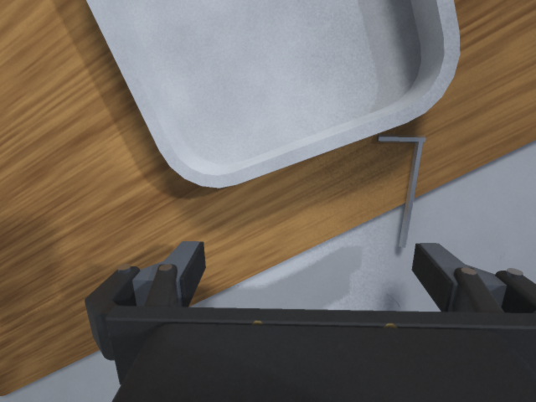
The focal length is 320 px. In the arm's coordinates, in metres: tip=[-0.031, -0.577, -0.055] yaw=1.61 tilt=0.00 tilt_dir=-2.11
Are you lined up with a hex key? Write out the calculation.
Hex key: at (413, 176)
Where the gripper would land: (304, 230)
Gap right in the picture ≈ 0.051 m
Gap up in the picture ≈ 0.030 m
Picture right, in the arm's axes = (cos(yaw), sin(yaw)) = (cos(1.61), sin(1.61)) = (-0.039, 0.999)
Picture up, in the arm's axes = (-sin(yaw), cos(yaw)) = (-0.999, -0.039)
Move = gap right · picture right + gap up · picture up = 0.051 · (-0.039, 0.999) + 0.030 · (-0.999, -0.039) = (-0.032, 0.050) m
New position = tip + move = (-0.031, -0.577) + (-0.032, 0.050) = (-0.063, -0.527) m
Length of the move = √((-0.032)² + 0.050²) = 0.059 m
Lined up (within 0.02 m)? 0.059 ≥ 0.02, so no
